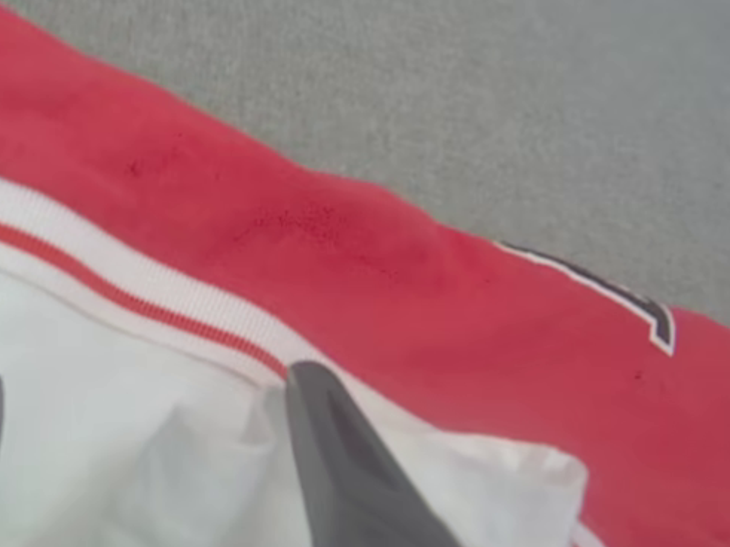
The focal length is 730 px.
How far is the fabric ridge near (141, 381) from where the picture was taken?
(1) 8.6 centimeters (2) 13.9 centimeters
(2)

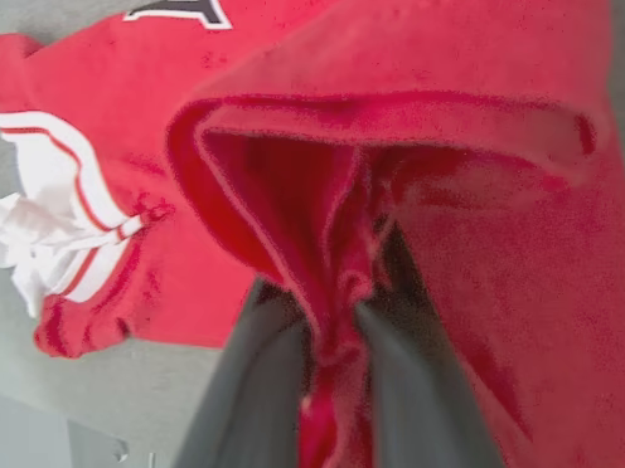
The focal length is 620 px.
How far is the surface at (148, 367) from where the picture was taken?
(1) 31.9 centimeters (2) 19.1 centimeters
(1)

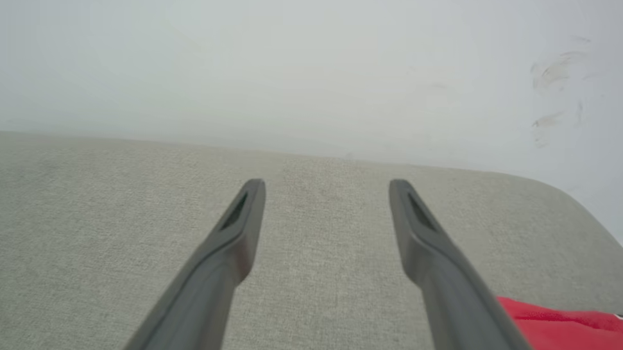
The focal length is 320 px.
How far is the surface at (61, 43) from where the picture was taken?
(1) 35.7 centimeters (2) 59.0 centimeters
(2)

